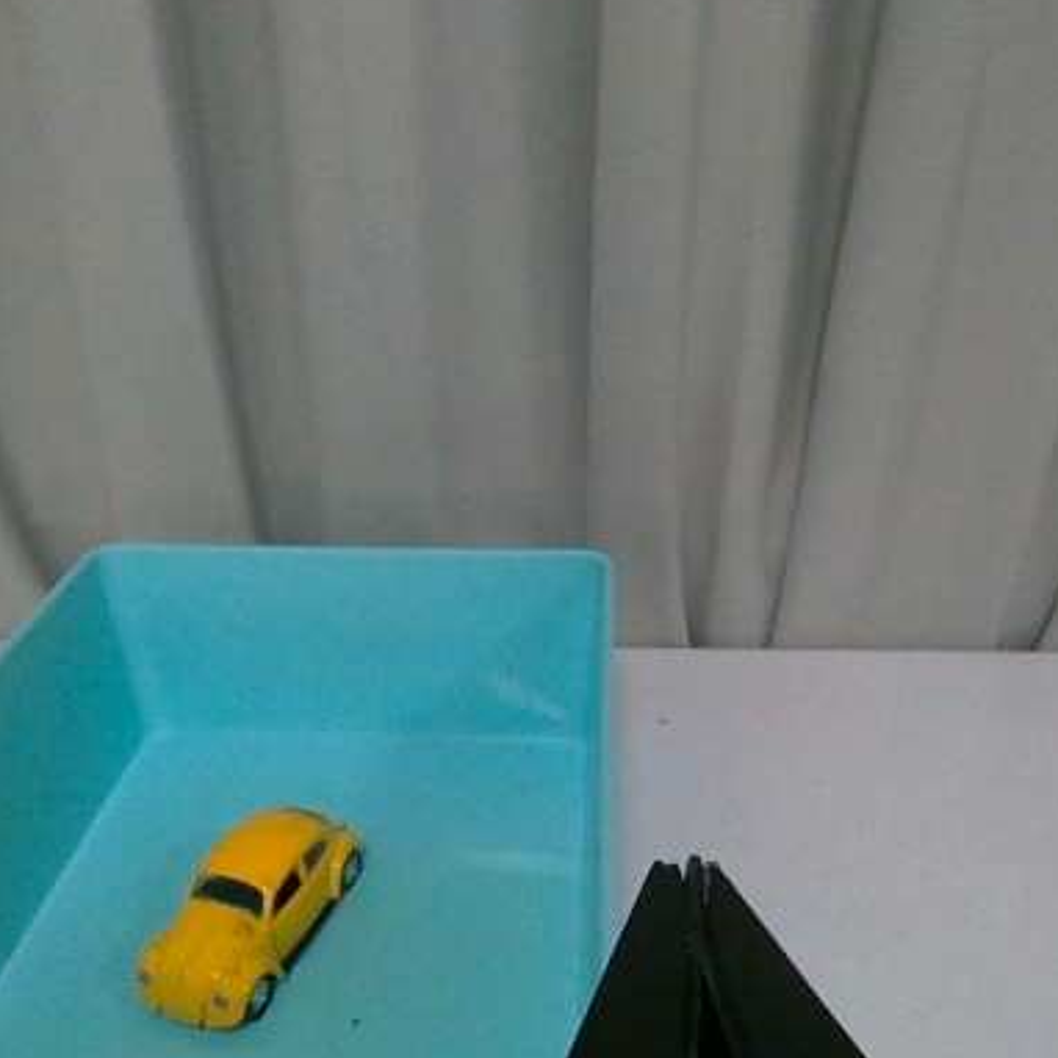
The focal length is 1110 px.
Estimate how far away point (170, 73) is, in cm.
45.6
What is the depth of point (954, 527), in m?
0.578
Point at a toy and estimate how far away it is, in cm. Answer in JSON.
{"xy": [278, 871], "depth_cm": 41.0}
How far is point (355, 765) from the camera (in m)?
0.533
